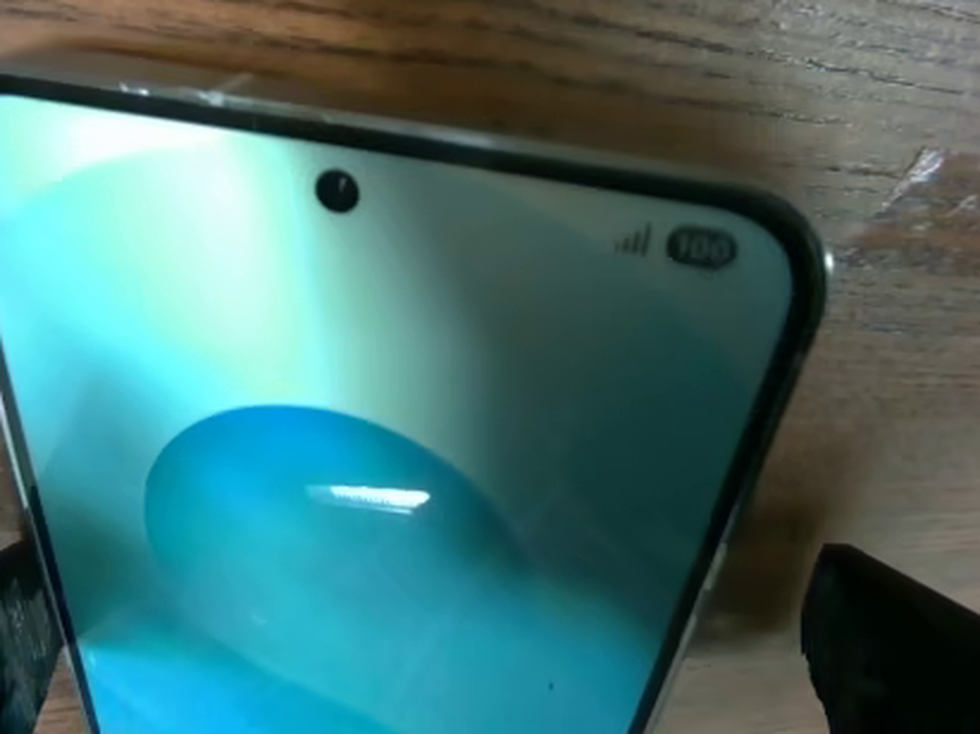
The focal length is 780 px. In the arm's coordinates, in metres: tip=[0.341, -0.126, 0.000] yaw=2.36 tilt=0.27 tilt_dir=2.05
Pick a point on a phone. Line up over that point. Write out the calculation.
Phone: pixel (392, 351)
Going straight down, the gripper lands at: (437, 581)
Offset right in the image ≈ -0.004 m
Offset up in the image ≈ 0.035 m
Image right, in the arm's axes = (cos(yaw), sin(yaw)) = (cos(2.36), sin(2.36)) = (-0.710, 0.704)
Image up, in the arm's axes = (-sin(yaw), cos(yaw)) = (-0.704, -0.710)
Move = offset right × image right + offset up × image up = -0.004 × (-0.710, 0.704) + 0.035 × (-0.704, -0.710) = (-0.022, -0.028) m
Target = tip + move = (0.341, -0.126) + (-0.022, -0.028) = (0.319, -0.154) m
Distance to move = √((-0.022)² + (-0.028)²) = 0.036 m
Lined up already (within 0.02 m)? 0.036 ≥ 0.02, so no
